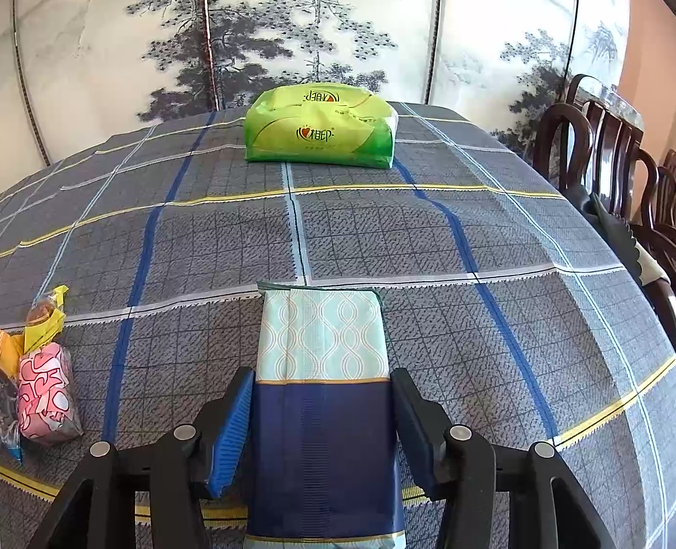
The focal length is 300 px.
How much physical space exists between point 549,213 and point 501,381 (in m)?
0.209

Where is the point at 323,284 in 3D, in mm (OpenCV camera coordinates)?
(-8, 5, 161)

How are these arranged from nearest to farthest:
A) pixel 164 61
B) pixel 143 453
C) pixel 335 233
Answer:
pixel 143 453, pixel 335 233, pixel 164 61

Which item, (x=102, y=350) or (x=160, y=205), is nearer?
(x=102, y=350)

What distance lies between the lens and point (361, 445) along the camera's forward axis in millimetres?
89

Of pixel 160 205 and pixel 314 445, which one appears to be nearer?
pixel 314 445

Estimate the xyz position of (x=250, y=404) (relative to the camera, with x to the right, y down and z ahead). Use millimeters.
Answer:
(-32, 47, 99)

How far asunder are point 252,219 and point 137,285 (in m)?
0.089

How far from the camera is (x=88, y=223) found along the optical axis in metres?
0.199

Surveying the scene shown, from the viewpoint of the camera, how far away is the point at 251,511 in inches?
2.78

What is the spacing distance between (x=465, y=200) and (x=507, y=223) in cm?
4.1

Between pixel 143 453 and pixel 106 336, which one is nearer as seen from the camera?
pixel 143 453

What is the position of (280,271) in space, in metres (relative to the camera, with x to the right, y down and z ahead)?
(-0.032, -0.002, 0.165)

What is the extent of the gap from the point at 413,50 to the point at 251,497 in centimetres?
77.1

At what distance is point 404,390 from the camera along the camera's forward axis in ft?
0.314

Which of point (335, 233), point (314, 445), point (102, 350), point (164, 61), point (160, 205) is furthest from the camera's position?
point (164, 61)

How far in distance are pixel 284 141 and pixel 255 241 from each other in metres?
0.110

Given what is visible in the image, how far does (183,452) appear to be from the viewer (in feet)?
0.199

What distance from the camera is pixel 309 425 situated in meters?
0.093

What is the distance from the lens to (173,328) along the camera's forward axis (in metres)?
0.135

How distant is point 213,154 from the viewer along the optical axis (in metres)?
0.277

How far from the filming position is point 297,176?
242 mm

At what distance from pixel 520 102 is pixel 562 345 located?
86.5cm
